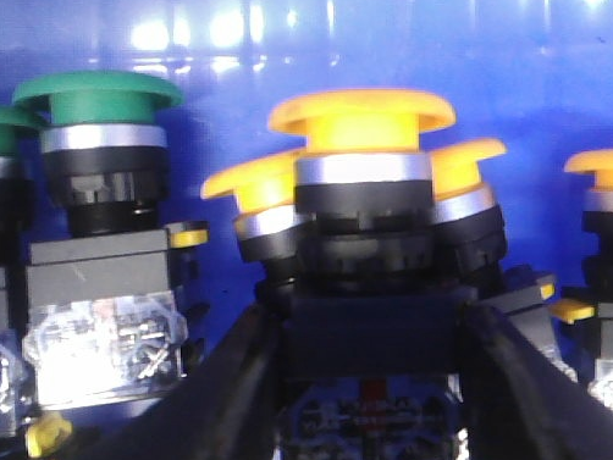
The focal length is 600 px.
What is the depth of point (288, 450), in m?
0.113
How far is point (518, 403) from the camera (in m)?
0.080
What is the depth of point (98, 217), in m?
0.138
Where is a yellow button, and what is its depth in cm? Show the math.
Position in the image: (368, 118)
Endpoints: (269, 122), (454, 118)
Size in the image = sqrt((454 - 269)**2 + (122 - 118)**2) = 185 px
Actual size ~ 3.7 cm
Distance = focal length * actual size / size in the image = 600 * 3.7 / 185 = 12.0 cm
